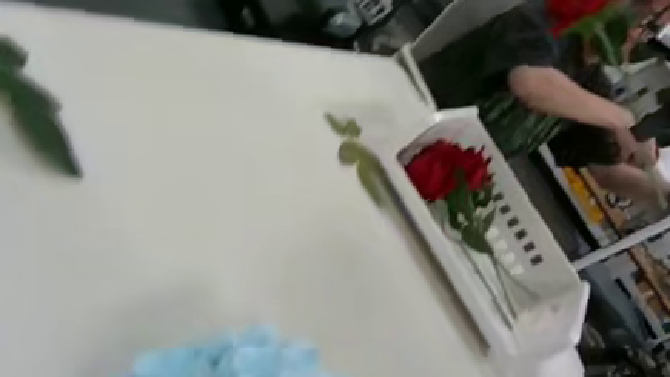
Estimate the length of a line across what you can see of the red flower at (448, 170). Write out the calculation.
Real size: about 8.3 cm
Endpoints: (441, 140), (454, 190)
Apparent size = sqrt((454 - 441)^2 + (190 - 140)^2) = 52 px
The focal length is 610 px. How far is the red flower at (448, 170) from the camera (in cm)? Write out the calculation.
Depth = focal length * real size / apparent size = 610 * 8.3 / 52 = 97.4 cm
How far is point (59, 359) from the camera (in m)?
0.37
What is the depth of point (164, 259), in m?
0.48
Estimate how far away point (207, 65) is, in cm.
69.9
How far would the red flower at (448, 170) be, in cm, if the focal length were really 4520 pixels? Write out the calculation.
Depth = focal length * real size / apparent size = 4520 * 8.3 / 52 = 721.5 cm
